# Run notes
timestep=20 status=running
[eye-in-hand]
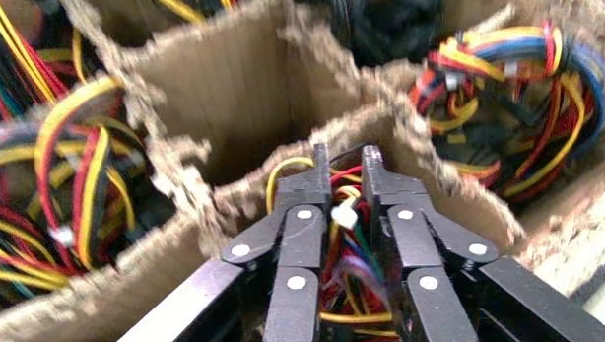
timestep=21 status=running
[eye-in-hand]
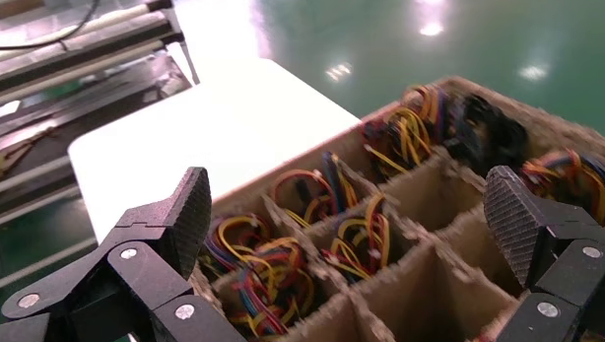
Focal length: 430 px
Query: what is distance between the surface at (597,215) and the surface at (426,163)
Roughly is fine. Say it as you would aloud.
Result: Seventeen centimetres
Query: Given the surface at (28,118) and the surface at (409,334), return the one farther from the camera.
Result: The surface at (28,118)
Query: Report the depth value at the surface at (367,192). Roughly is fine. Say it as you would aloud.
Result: Forty-five centimetres
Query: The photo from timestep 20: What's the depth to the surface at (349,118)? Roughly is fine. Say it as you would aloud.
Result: Nineteen centimetres
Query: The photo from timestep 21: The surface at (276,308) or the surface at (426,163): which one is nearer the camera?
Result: The surface at (276,308)
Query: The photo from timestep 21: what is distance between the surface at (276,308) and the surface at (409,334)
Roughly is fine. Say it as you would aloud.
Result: Fourteen centimetres
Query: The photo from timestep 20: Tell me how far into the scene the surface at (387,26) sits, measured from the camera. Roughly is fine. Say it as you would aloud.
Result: Twenty-four centimetres
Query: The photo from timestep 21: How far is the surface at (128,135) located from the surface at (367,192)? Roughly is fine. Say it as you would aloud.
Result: Eighty-two centimetres
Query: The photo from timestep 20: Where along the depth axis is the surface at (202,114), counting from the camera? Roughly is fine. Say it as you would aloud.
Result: Twenty-four centimetres
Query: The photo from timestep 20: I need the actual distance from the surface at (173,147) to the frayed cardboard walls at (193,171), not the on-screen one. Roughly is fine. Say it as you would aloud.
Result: Two centimetres
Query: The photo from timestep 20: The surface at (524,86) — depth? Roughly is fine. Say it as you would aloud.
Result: Twenty-two centimetres
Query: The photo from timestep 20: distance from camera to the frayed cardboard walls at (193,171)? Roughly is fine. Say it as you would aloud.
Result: Eighteen centimetres
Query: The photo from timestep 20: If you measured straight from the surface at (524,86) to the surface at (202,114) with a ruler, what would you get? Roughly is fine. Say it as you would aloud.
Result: Seventeen centimetres
